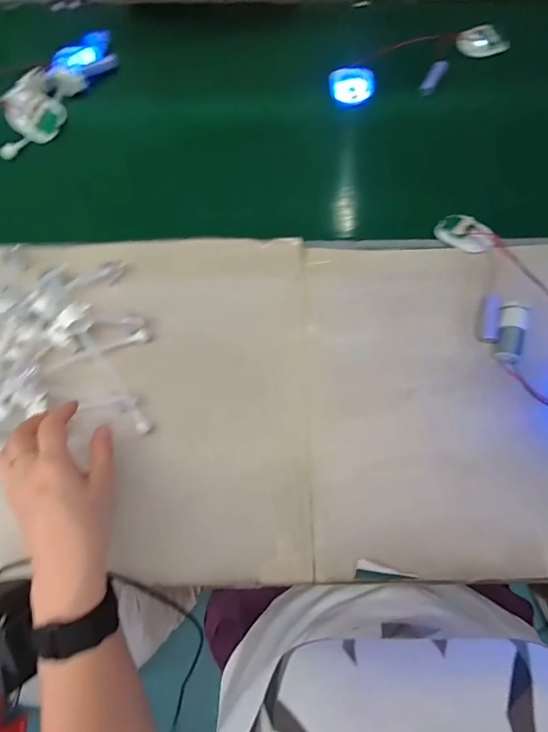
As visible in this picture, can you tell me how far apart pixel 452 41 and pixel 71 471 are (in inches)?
27.74

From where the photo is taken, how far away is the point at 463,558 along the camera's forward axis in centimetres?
37.6

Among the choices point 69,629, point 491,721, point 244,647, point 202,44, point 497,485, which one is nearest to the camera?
point 491,721

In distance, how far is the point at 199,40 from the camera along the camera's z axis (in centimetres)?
64.9

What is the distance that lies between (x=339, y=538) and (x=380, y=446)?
0.329 ft

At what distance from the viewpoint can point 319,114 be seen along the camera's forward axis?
27.20 inches

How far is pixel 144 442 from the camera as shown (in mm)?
413

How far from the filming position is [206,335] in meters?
0.452

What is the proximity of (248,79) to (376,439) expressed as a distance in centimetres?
61.3

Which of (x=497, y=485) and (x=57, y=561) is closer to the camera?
(x=57, y=561)

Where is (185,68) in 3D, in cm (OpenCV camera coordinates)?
(-14.2, -47.5, 66.6)

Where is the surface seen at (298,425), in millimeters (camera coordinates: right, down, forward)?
(27, 64, 448)

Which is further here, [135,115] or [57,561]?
[135,115]

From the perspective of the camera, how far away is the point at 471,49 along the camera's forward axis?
0.579 metres

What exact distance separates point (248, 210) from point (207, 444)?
19.37 inches

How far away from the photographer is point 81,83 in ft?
1.787

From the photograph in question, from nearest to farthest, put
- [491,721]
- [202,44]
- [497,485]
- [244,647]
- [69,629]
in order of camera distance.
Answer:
1. [491,721]
2. [69,629]
3. [497,485]
4. [244,647]
5. [202,44]

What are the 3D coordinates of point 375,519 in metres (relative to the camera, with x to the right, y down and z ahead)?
(0.100, 0.150, 0.410)

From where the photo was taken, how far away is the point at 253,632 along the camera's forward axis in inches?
17.57

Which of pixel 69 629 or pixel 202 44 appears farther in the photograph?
pixel 202 44

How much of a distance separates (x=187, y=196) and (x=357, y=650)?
0.717 meters

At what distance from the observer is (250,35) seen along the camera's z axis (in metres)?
0.646

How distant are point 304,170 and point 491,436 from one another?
0.548 metres
